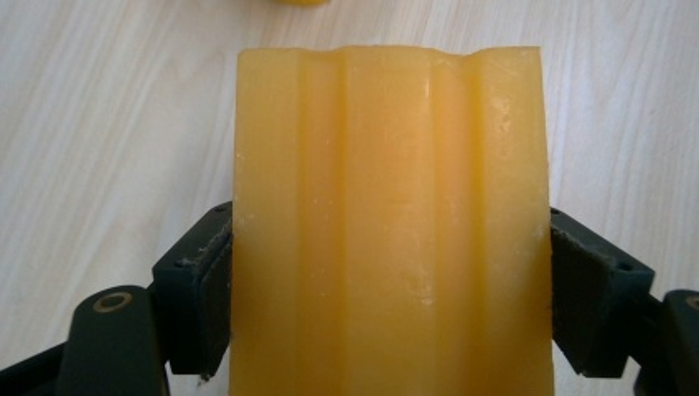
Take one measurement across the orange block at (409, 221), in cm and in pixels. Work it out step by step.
Real span ≈ 6.7 cm
Edge pixels: (234, 221), (549, 221)
Span in the image = 549 - 234 = 315 px
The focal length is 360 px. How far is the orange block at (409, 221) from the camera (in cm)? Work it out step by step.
Distance = focal length × real span / span in the image = 360 × 6.7 / 315 = 7.7 cm
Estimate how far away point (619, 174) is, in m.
0.143
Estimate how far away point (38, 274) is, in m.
0.152
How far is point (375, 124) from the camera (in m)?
0.075
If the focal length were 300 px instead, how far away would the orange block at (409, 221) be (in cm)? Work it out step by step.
Distance = focal length × real span / span in the image = 300 × 6.7 / 315 = 6.4 cm
